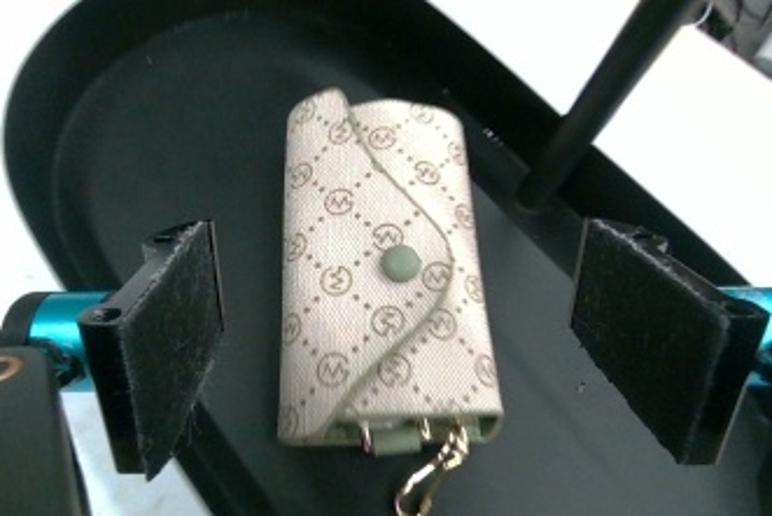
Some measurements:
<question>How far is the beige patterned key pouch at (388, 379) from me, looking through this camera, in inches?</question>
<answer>5.1 in</answer>
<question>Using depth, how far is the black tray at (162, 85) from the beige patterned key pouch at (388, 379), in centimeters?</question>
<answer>14.7 cm</answer>
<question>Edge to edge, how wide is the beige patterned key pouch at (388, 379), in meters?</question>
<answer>0.056 m</answer>
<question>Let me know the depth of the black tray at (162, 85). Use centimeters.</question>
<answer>19.6 cm</answer>
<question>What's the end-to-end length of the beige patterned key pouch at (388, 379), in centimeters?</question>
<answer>10.8 cm</answer>
